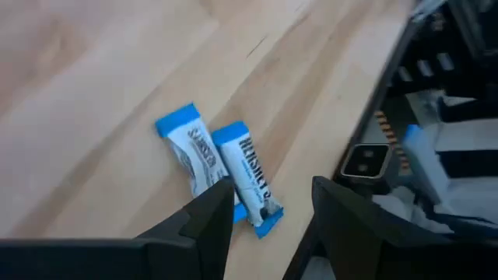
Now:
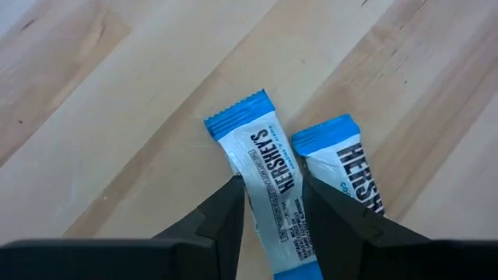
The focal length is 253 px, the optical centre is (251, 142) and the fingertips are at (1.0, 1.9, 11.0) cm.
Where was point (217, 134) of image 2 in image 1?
[164, 131]
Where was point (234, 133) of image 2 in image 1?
[177, 130]
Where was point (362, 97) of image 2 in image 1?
[248, 110]
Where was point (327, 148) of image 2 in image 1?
[232, 140]
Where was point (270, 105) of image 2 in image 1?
[197, 113]
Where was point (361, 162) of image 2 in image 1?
[251, 148]
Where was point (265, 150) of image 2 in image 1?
[198, 141]
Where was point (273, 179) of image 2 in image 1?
[205, 159]
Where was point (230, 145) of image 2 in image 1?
[175, 137]
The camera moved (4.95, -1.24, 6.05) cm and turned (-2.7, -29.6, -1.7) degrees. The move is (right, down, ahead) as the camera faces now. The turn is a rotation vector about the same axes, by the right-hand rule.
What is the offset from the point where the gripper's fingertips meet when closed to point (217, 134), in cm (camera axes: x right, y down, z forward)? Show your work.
In image 1: (164, 131)
Lens distortion: small
Corrected for the turn = (164, 131) rotated by (2.7, 29.6, 1.7) degrees = (299, 119)
Parallax in x = 299 - 217 = 82 px
Pixels from centre = 299 - 251 = 48 px
Depth = (focal length × move right - pixels from centre × move ahead) / parallax = (253 × 4.95 - 48 × 6.05) / 82 = (1252.35 - 290.4) / 82 = 961.95 / 82 = 11.7 cm
Right of the camera = (x - centre x) × depth / focal length = (217 - 251) × 11.7 / 253 = -1.6 cm
Down from the camera = (y - centre y) × depth / focal length = (134 - 142) × 11.7 / 253 = -0.4 cm
From the fingertips = (right, down, depth) - fingertips = (-1.6, -0.4, 11.7) - (1.0, 1.9, 11.0) = (-2.6, -2.3, 0.7) cm
If I closed now, would that point be between the fingertips? no
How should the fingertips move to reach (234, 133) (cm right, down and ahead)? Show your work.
In image 1: (177, 130)
Lens distortion: small
Corrected for the turn = (177, 130) rotated by (2.7, 29.6, 1.7) degrees = (311, 118)
Parallax in x = 311 - 234 = 77 px
Pixels from centre = 311 - 251 = 60 px
Depth = (focal length × move right - pixels from centre × move ahead) / parallax = (253 × 4.95 - 60 × 6.05) / 77 = (1252.35 - 363) / 77 = 889.35 / 77 = 11.6 cm
Right of the camera = (x - centre x) × depth / focal length = (234 - 251) × 11.6 / 253 = -0.8 cm
Down from the camera = (y - centre y) × depth / focal length = (133 - 142) × 11.6 / 253 = -0.4 cm
From the fingertips = (right, down, depth) - fingertips = (-0.8, -0.4, 11.6) - (1.0, 1.9, 11.0) = (-1.8, -2.3, 0.6) cm
If I closed now, would that point be between the fingertips? no
